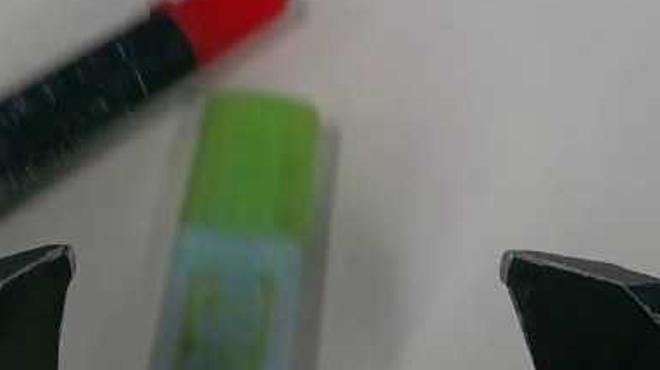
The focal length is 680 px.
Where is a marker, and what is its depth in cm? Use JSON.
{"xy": [23, 133], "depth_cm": 14.6}
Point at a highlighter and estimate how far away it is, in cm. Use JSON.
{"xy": [221, 333], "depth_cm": 13.0}
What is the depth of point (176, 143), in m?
0.156
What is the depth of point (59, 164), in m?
0.151
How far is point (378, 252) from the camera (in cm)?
14.4
